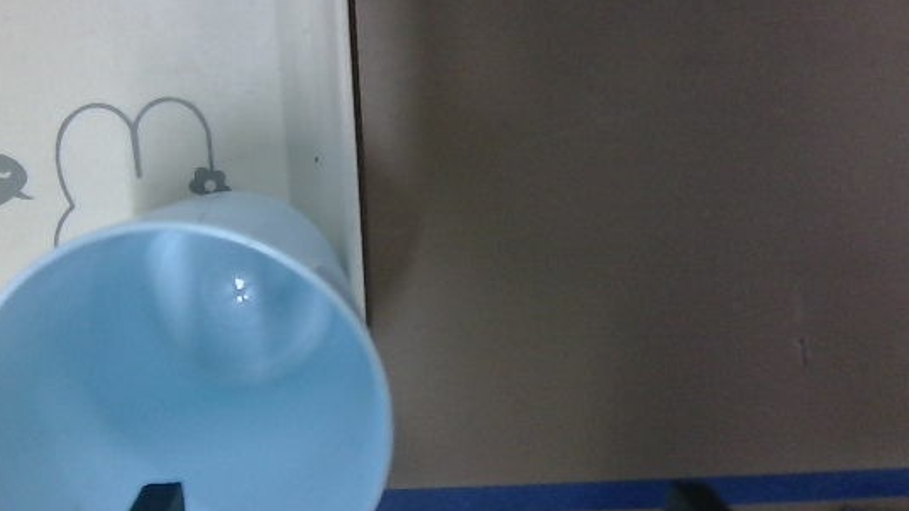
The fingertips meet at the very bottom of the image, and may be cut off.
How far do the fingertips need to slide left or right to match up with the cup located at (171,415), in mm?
left 62 mm
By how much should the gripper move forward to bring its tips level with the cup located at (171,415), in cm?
4 cm
